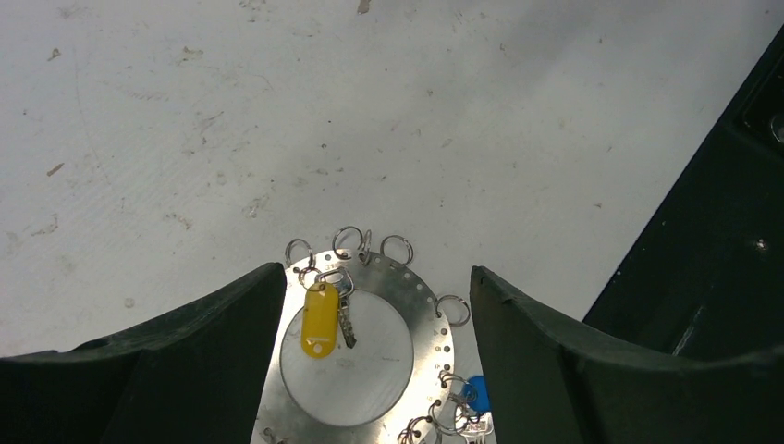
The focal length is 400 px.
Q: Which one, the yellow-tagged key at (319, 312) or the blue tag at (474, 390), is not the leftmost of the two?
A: the blue tag
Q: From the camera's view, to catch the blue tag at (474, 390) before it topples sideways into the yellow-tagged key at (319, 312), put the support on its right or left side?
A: left
